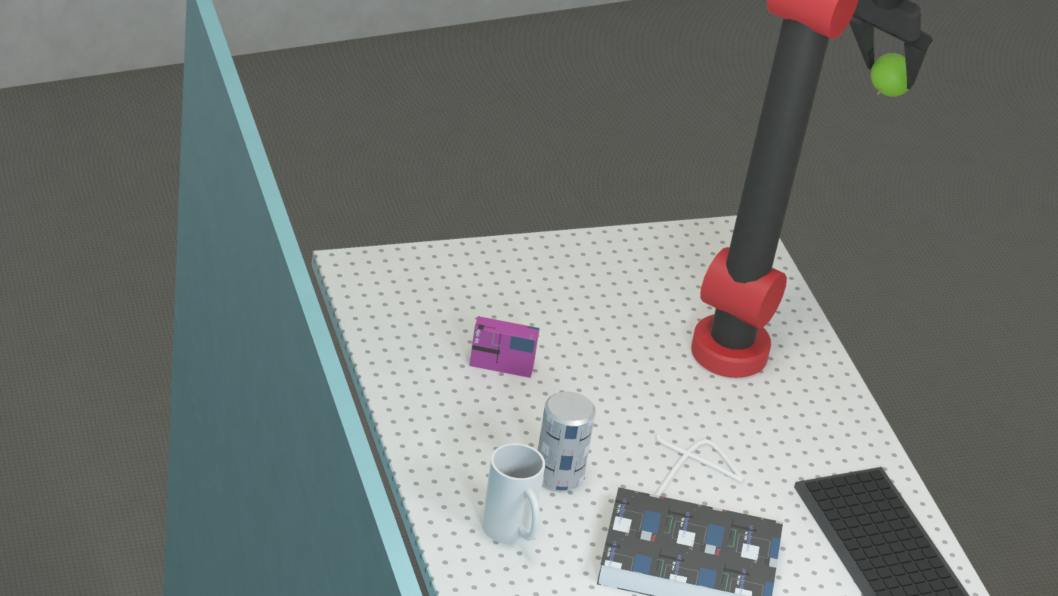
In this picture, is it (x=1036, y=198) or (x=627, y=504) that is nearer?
(x=627, y=504)

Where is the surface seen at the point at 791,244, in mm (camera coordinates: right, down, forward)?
(558, -113, 5353)

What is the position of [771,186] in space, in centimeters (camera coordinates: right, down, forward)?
(32.2, -14.8, 335.1)

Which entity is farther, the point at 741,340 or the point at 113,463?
the point at 113,463

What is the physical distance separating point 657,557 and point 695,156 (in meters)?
2.494

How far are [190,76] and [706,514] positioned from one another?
0.895m

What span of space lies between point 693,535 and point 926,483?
168.7 centimetres

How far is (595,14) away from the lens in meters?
5.987

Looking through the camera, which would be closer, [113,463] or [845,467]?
[845,467]

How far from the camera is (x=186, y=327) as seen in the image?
11.672ft

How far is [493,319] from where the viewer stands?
3.448 m

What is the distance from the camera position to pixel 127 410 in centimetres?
469.6

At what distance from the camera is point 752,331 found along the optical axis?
3.502 metres

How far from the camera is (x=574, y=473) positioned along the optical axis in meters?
3.274

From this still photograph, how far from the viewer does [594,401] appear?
344.3 centimetres

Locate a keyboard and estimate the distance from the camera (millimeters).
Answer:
[877,535], 3273 millimeters

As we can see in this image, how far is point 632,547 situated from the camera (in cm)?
317.5

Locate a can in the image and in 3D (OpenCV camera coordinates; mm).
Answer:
(566, 439), at (48, 182, 3233)

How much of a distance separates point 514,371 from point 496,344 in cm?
5.1
